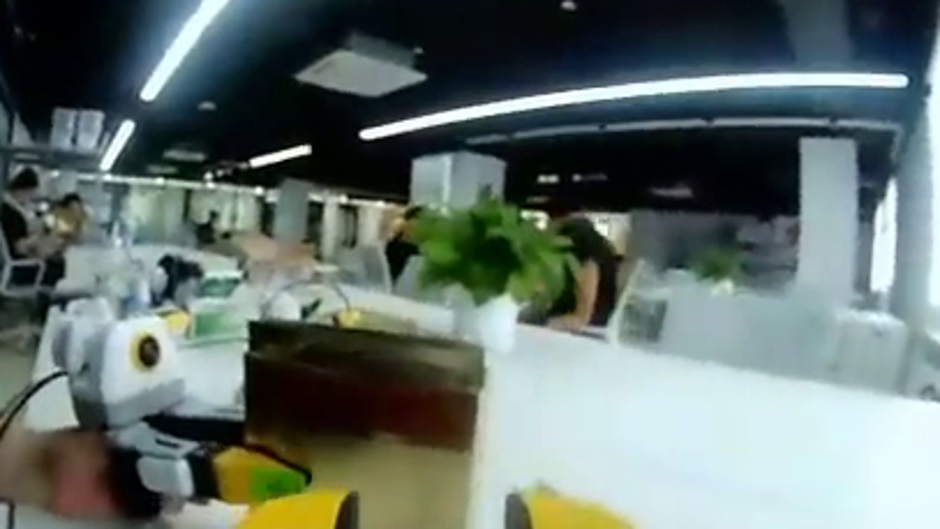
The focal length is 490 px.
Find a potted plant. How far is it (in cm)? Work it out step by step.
Position in the image: (486, 250)
Edges: (426, 210), (527, 302)
Span in the image = sqrt((527 - 426)^2 + (302 - 210)^2) = 137 px
True span ≈ 28.5 cm
Distance from the camera = focal length * true span / span in the image = 490 * 28.5 / 137 = 101.9 cm
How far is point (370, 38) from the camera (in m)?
3.610
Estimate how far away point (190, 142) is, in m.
5.184
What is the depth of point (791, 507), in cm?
32.8
